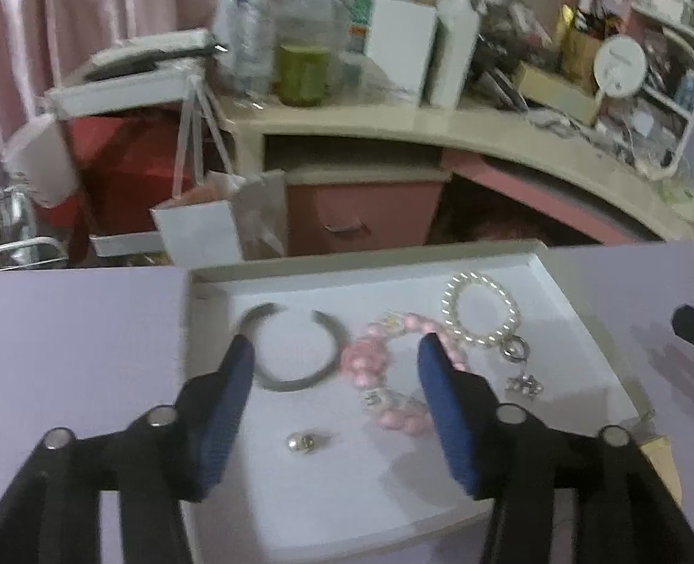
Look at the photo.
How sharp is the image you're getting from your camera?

It's rather soft and grainy, with visible blur in places.

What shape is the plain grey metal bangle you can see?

It's an open ring, like a letter C with a gap in it.

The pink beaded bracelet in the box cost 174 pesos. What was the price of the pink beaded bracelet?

The pink beaded bracelet cost 174 pesos.

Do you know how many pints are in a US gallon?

Eight pints

Guess how far the point at (302,441) is from the lens. Measure in inches.

7.6 inches

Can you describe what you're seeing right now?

My two gripper fingers are over a shallow white box holding a few pieces of jewelry on a pale purple surface, with a cluttered curved desk behind it.

